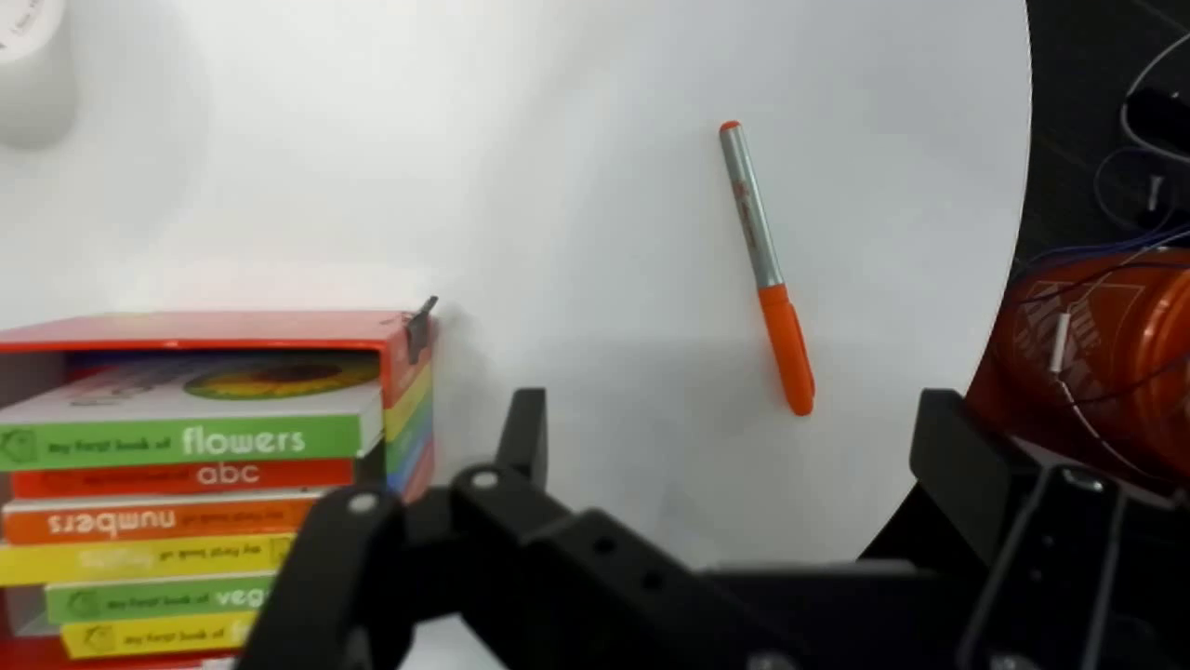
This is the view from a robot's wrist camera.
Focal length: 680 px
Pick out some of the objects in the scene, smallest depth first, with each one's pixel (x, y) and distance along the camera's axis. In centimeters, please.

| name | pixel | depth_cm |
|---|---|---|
| small children's book | [280, 406] | 19.2 |
| small children's book | [129, 517] | 21.3 |
| small children's book | [93, 561] | 21.4 |
| small children's book | [199, 477] | 21.4 |
| small children's book | [76, 602] | 21.5 |
| small children's book | [230, 630] | 22.4 |
| red book box | [33, 359] | 22.4 |
| white cylindrical container | [38, 94] | 28.0 |
| orange marker | [785, 332] | 31.6 |
| orange bucket | [1125, 364] | 86.3 |

